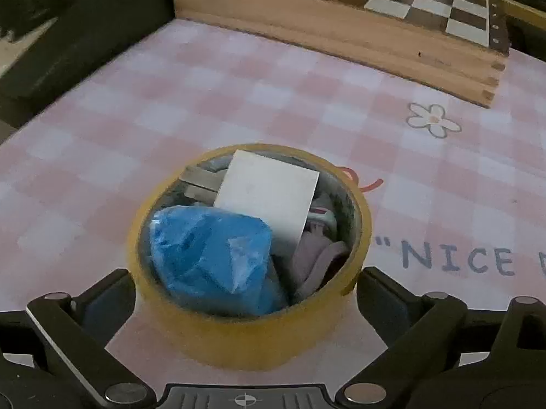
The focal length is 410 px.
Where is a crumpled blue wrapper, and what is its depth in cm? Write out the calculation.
Pixel: (213, 263)
Endpoints: (209, 206), (221, 316)
Size in the image = √((221 - 209)² + (316 - 206)²) = 111 px
True size ≈ 3.1 cm
Distance from the camera = focal length · true size / size in the image = 410 · 3.1 / 111 = 11.5 cm
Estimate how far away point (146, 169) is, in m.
0.222
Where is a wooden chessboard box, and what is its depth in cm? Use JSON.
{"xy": [334, 17], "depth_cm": 28.0}
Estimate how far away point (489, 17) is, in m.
0.275
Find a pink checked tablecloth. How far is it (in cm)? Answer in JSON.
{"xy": [148, 137], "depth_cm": 24.0}
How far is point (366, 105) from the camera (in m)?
0.261
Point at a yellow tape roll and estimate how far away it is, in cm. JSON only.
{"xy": [246, 337], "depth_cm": 10.7}
